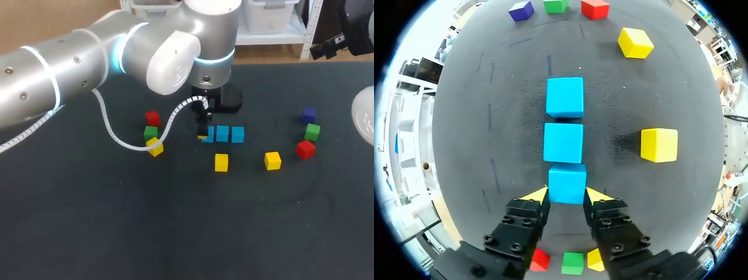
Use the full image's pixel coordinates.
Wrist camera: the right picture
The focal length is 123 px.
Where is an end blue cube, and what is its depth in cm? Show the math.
Pixel: (566, 182)
Edge pixels: (548, 183), (586, 183)
Size in pixels = 586 - 548 = 38 px
True size ≈ 3.0 cm
Depth = focal length · true size / size in pixels = 123 · 3.0 / 38 = 9.7 cm
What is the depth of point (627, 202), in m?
0.119
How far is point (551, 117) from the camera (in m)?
0.123
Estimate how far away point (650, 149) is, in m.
0.096
